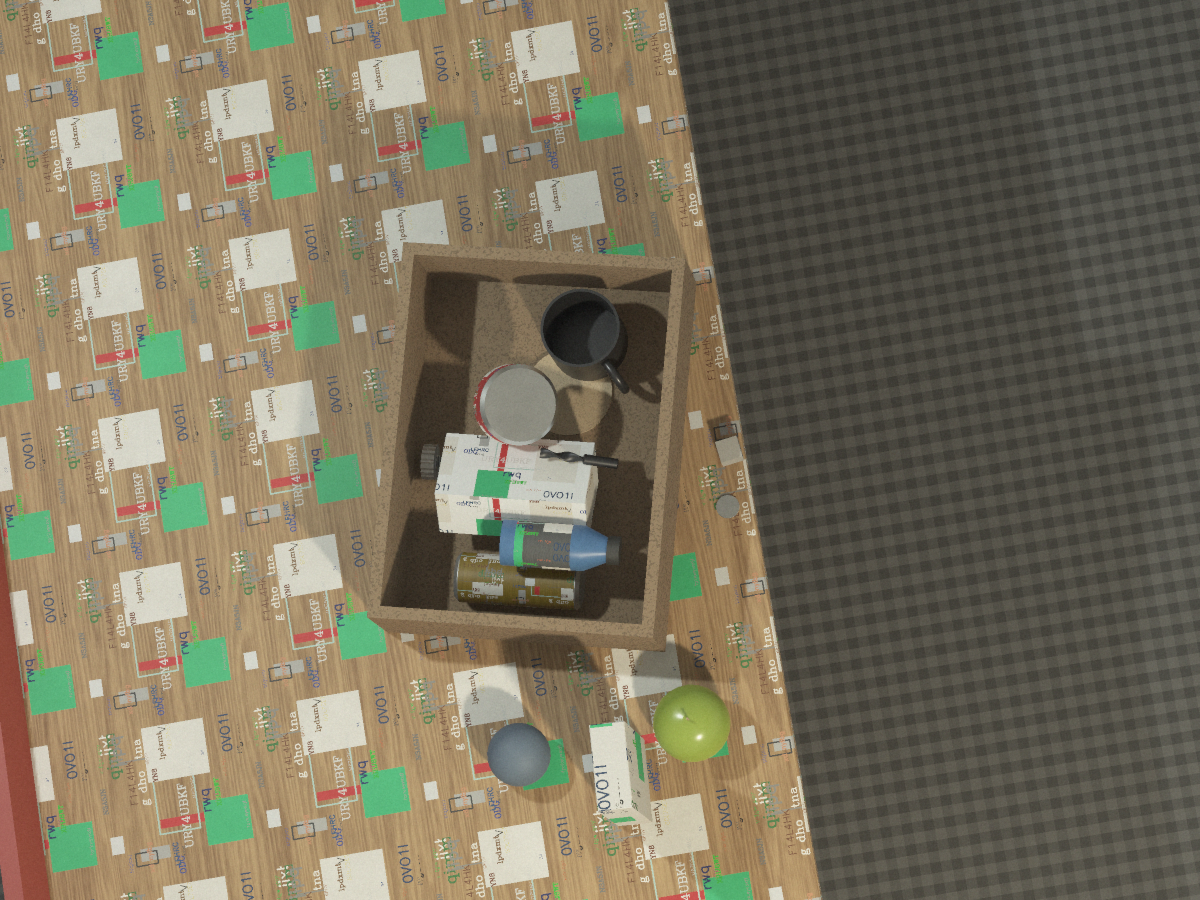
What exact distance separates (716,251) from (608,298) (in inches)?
25.80

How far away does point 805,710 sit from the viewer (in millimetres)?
4790

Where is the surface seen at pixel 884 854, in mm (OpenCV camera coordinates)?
(341, 484, 4748)

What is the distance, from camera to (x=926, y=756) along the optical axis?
187.50 inches

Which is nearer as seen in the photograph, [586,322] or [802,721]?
[586,322]

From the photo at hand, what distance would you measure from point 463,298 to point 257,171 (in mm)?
274

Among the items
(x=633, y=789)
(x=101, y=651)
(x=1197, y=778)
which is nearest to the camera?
(x=633, y=789)

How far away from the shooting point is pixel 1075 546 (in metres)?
4.784

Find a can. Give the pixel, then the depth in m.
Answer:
[515, 404], 4.134 m

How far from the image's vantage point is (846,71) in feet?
16.148

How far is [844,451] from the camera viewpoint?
190.52 inches

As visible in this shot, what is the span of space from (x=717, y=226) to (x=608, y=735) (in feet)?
3.533

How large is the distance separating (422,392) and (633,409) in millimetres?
230

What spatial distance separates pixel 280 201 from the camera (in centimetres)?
433.3

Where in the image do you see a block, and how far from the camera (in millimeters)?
(729, 451), 4200 millimeters

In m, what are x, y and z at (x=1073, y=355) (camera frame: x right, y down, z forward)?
(0.576, -0.115, 4.825)

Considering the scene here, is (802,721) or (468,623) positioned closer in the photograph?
(468,623)

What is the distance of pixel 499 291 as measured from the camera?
428.2 centimetres

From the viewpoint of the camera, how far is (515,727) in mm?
4146
